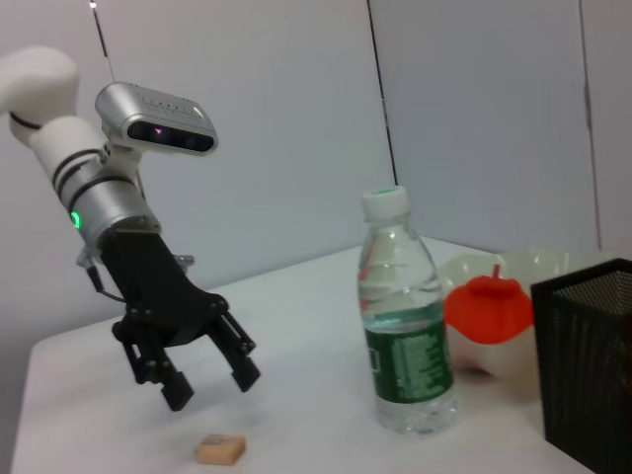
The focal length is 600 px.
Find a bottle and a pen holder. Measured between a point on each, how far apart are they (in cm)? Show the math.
Bottle: pixel (398, 281), depth ~ 40.9 cm
Pen holder: pixel (583, 308), depth ~ 33.4 cm
Difference in the image plane ~ 9.3 cm
Depth difference = 40.9 - 33.4 = 7.5 cm
Distance = sqrt(difference in the image plane**2 + depth difference**2) = sqrt(9.3**2 + 7.5**2) = 11.9 cm
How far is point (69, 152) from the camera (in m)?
0.48
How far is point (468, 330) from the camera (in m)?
0.48
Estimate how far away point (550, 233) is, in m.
0.72
